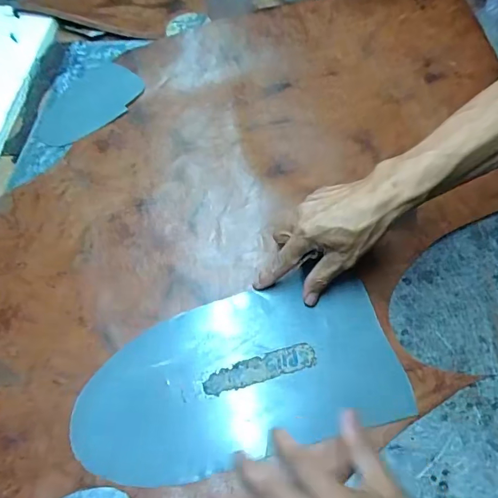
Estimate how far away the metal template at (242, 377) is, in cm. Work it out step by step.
Endpoints: (70, 430), (385, 333)
Physical size: about 31.6 cm
Apparent size = sqrt((385 - 70)^2 + (430 - 333)^2) = 330 px
Focal length: about 410 px
Distance = focal length * physical size / apparent size = 410 * 31.6 / 330 = 39.3 cm
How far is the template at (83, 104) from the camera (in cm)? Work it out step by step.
Endpoints: (38, 140), (131, 71)
Physical size: about 17.2 cm
Apparent size = sqrt((131 - 38)^2 + (140 - 71)^2) = 116 px
Distance = focal length * physical size / apparent size = 410 * 17.2 / 116 = 60.8 cm
